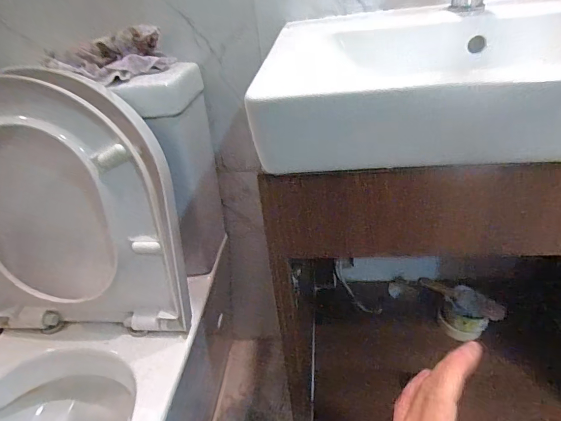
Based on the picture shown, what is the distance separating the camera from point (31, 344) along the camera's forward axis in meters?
0.654

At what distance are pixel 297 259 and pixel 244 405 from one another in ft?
1.310

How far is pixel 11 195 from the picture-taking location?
2.200 ft

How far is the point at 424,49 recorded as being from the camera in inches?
20.64

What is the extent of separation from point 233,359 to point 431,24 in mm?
911

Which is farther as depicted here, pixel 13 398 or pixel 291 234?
pixel 291 234

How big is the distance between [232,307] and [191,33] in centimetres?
69.9

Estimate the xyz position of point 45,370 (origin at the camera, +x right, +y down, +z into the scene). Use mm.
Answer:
(-412, 280, 668)

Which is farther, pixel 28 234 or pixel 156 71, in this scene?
pixel 28 234

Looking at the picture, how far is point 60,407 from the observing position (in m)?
0.679

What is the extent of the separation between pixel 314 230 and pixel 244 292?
12.65 inches

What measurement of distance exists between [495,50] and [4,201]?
809mm

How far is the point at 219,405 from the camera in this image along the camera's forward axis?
935 mm

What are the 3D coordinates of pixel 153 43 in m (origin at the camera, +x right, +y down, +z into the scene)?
(-0.213, -0.280, 0.640)

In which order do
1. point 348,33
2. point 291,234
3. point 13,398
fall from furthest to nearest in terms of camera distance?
point 291,234 → point 13,398 → point 348,33

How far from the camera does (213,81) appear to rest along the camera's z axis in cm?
73.0

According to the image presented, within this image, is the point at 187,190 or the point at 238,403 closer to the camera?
the point at 187,190

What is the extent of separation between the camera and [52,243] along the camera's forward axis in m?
0.750

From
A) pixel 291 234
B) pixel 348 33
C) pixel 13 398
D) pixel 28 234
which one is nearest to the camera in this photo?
pixel 348 33

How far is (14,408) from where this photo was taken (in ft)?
2.041

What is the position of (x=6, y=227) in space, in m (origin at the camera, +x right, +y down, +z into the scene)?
(-0.474, 0.029, 0.659)

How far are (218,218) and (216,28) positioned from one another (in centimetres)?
37.0

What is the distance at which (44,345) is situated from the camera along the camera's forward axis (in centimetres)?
66.4
